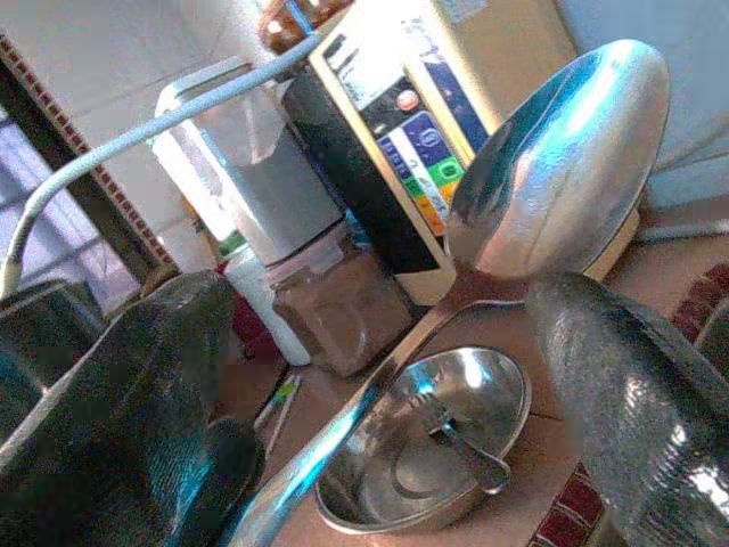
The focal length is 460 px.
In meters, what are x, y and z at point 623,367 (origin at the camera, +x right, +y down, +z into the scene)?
(0.040, 0.015, 0.068)

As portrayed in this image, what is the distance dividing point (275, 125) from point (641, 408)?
50.0 centimetres

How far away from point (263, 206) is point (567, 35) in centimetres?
32.8

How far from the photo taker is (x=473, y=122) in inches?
12.64

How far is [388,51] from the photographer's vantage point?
342 mm

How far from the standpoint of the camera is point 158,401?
0.065m

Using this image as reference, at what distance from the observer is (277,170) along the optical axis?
0.505 metres

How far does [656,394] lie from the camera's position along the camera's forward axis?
0.205 feet

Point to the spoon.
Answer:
[557, 158]

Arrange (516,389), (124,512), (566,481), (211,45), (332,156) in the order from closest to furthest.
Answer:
(124,512) → (566,481) → (516,389) → (332,156) → (211,45)

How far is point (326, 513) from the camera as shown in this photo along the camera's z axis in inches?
11.31

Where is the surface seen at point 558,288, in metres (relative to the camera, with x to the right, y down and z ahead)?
(0.040, 0.004, 0.091)

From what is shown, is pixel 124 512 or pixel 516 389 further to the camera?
pixel 516 389

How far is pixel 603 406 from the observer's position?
0.073 m

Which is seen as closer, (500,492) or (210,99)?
(500,492)

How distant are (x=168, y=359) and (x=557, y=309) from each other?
0.070 meters

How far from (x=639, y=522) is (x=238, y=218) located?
505 millimetres

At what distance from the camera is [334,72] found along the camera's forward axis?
401 mm
